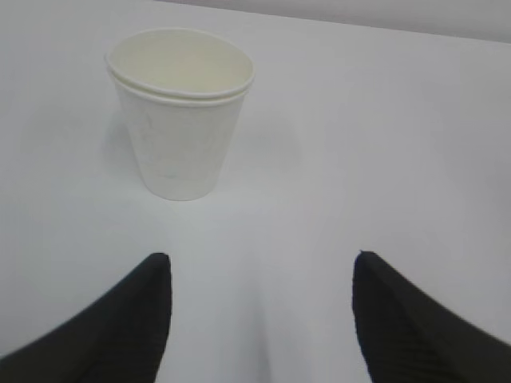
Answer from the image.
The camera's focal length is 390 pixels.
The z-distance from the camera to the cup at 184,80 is 25.0 cm.
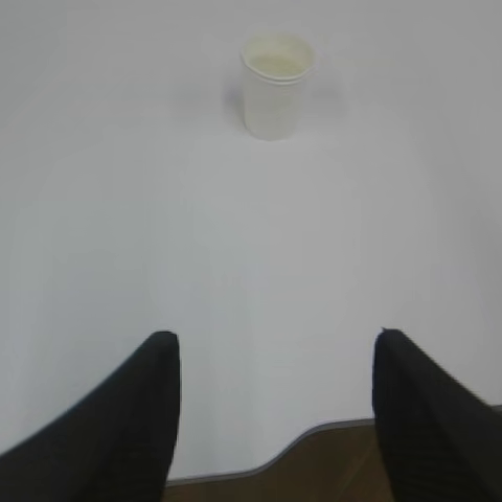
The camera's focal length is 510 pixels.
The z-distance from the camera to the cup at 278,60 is 49.5 cm.
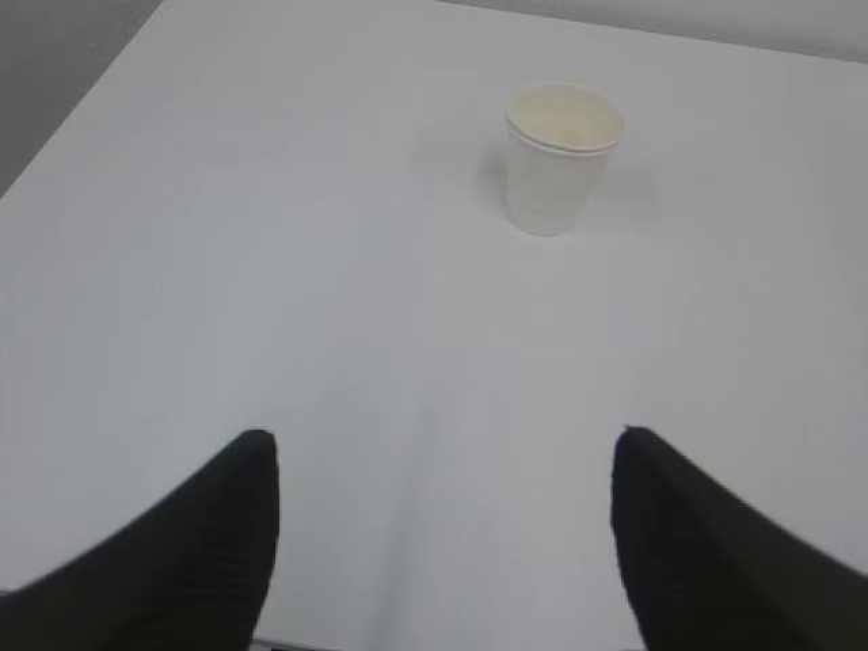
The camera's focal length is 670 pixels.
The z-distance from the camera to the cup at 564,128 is 47.2 cm.
